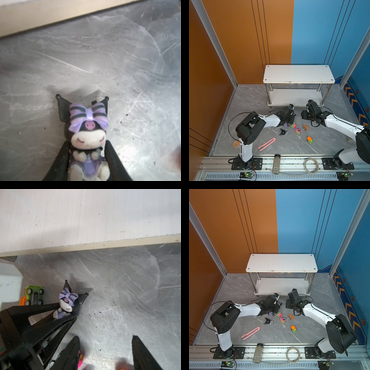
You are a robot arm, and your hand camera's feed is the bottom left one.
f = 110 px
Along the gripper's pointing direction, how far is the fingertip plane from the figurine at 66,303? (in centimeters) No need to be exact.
8 centimeters

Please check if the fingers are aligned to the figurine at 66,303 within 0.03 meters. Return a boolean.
False

